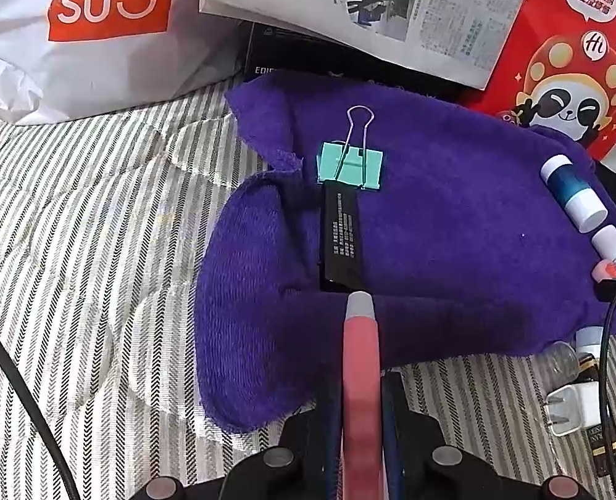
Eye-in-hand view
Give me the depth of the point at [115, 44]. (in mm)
Around 203 millimeters.
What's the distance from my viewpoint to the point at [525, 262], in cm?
Close to 24.2 centimeters.
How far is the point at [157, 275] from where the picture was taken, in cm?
That's 18.8 centimeters.
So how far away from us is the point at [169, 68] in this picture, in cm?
Depth: 25.3 centimeters.
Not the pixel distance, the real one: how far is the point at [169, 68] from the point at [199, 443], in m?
They're about 0.253 meters apart.
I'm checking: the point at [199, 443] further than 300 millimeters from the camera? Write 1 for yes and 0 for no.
0
